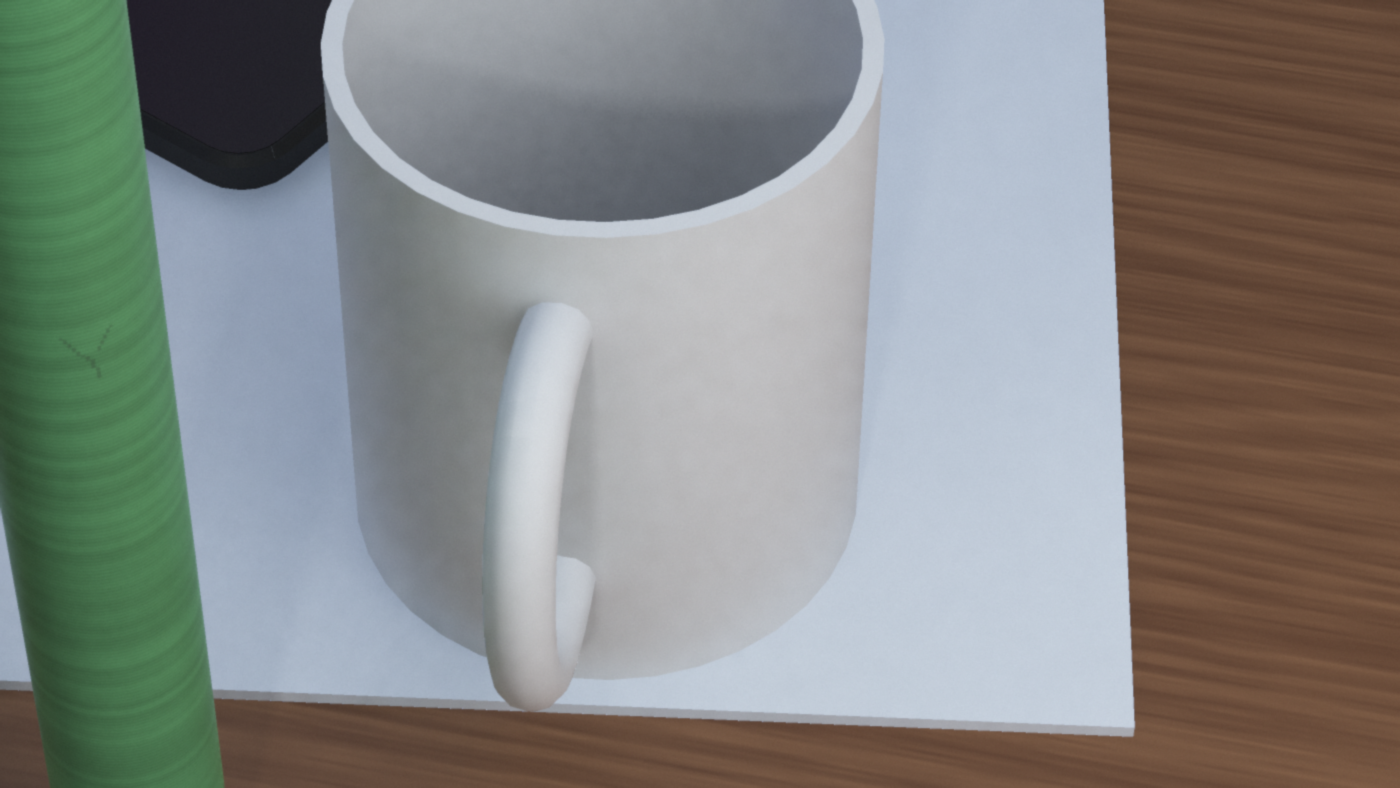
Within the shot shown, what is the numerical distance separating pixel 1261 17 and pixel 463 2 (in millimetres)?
180

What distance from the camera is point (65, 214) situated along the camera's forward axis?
45.3 cm

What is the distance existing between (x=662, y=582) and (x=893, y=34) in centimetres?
15.4

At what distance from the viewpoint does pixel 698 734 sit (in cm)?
58.4

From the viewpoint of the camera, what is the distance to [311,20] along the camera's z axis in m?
0.679

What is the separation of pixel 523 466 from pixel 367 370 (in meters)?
0.060

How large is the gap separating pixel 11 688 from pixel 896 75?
19.6 centimetres

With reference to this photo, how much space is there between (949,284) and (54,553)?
0.200m

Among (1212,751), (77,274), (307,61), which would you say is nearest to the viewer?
(77,274)

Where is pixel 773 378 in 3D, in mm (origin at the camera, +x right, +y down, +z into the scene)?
(10, -2, 553)

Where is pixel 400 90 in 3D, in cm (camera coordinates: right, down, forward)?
(-4.5, -4.5, 58.1)

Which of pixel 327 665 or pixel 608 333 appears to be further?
pixel 327 665

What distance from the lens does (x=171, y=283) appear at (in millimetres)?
646

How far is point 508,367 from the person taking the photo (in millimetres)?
524

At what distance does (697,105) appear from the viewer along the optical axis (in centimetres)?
60.3

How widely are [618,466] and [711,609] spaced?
0.125 feet

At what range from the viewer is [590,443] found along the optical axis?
1.806 ft

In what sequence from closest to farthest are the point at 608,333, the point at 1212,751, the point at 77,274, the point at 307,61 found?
1. the point at 77,274
2. the point at 608,333
3. the point at 1212,751
4. the point at 307,61

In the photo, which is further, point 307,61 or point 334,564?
point 307,61

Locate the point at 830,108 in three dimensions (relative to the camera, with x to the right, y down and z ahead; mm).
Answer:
(19, -42, 578)

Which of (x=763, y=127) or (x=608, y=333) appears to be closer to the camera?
(x=608, y=333)

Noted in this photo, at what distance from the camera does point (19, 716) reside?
0.585 meters

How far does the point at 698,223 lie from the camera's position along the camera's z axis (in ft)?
1.715
